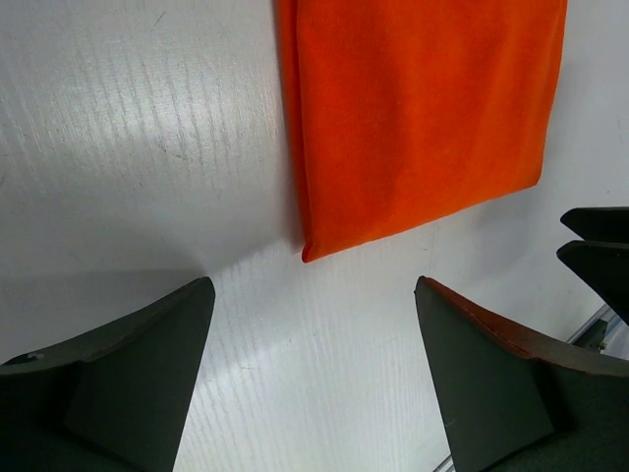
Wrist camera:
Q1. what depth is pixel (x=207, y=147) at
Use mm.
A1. 139 millimeters

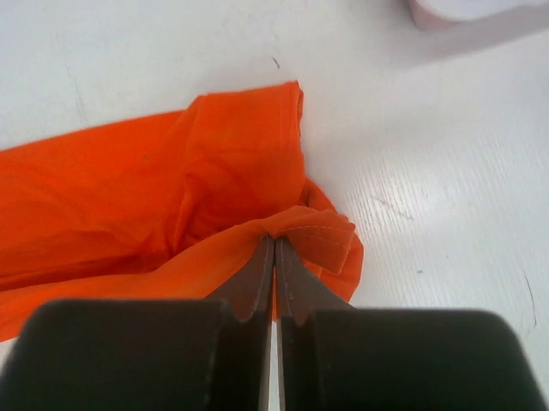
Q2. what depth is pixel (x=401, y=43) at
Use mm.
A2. 306 millimeters

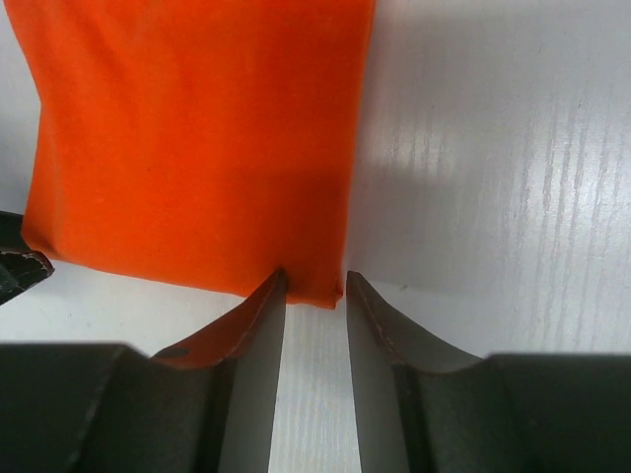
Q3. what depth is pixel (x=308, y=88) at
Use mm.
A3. 146 millimeters

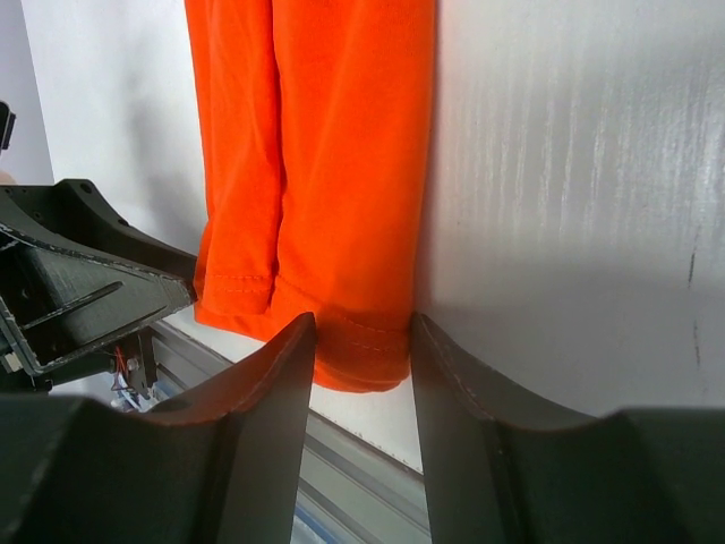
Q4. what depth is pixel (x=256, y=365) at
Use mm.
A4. 96 millimeters

